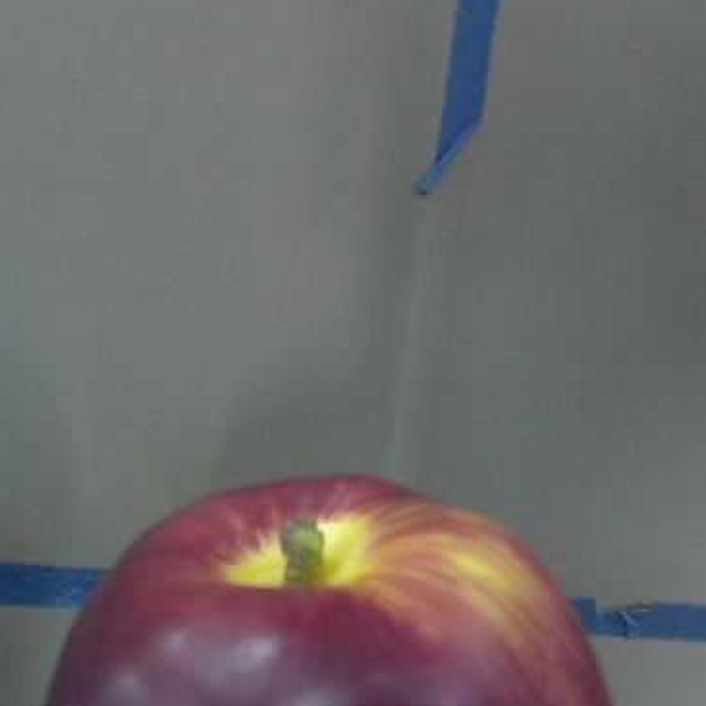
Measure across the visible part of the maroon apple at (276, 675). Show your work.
Real size ≈ 9.1 cm
Edges: (54, 675), (598, 675)
Size in pixels = 598 - 54 = 544 px
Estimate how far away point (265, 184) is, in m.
0.200
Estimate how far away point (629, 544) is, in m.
0.227
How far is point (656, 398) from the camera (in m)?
0.223
